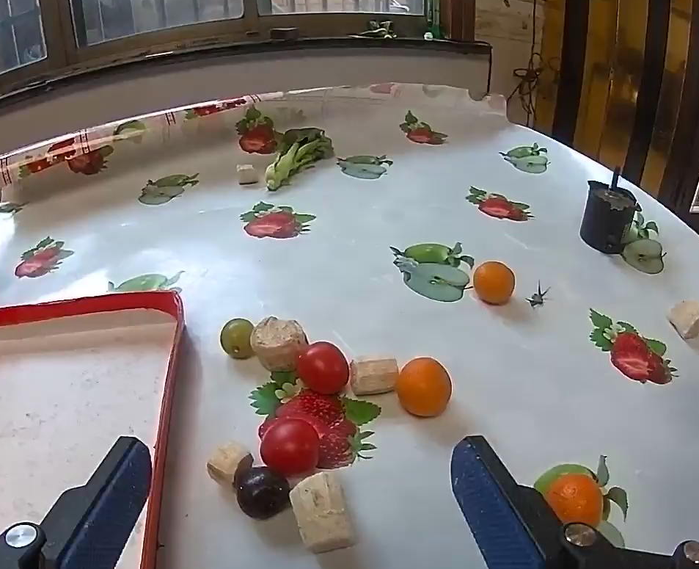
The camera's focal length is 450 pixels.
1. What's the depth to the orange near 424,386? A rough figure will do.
Approximately 26 cm
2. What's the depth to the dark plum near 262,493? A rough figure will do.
Approximately 20 cm
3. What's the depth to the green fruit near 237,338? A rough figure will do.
Approximately 30 cm
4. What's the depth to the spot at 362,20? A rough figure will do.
Approximately 132 cm
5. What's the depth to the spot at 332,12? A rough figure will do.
Approximately 129 cm
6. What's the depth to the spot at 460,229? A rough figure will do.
Approximately 47 cm
